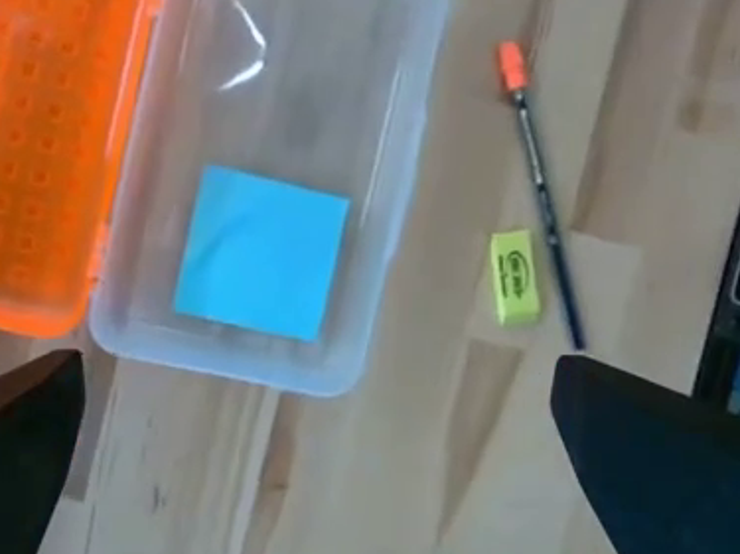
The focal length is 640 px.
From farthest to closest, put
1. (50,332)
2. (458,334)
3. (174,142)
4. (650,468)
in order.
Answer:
1. (458,334)
2. (174,142)
3. (50,332)
4. (650,468)

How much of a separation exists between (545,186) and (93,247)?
0.242m

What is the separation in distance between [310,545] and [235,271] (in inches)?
6.26

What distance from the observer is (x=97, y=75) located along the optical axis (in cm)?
30.8

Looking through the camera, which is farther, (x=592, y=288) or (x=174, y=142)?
(x=592, y=288)

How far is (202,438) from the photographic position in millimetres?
332

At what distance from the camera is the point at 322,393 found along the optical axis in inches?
12.46

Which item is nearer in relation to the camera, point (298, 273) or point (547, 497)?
point (298, 273)

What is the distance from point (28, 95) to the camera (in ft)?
0.986

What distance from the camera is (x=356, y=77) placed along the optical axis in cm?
33.7

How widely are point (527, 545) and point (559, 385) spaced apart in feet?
0.985

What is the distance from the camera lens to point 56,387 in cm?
8.8

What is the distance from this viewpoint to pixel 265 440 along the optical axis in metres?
0.339

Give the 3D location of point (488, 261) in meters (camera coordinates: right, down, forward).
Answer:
(0.062, -0.009, 0.359)

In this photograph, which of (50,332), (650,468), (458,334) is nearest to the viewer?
(650,468)

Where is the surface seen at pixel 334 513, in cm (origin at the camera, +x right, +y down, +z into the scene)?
(-2.1, 13.0, 35.2)

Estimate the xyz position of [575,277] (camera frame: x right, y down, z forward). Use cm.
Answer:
(11.0, 0.0, 37.0)

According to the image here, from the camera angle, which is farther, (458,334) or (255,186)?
(458,334)

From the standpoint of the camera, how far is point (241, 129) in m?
0.325

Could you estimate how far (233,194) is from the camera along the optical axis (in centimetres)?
31.4

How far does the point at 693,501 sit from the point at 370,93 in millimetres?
286

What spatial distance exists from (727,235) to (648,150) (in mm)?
67

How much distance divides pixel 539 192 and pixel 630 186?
53 millimetres
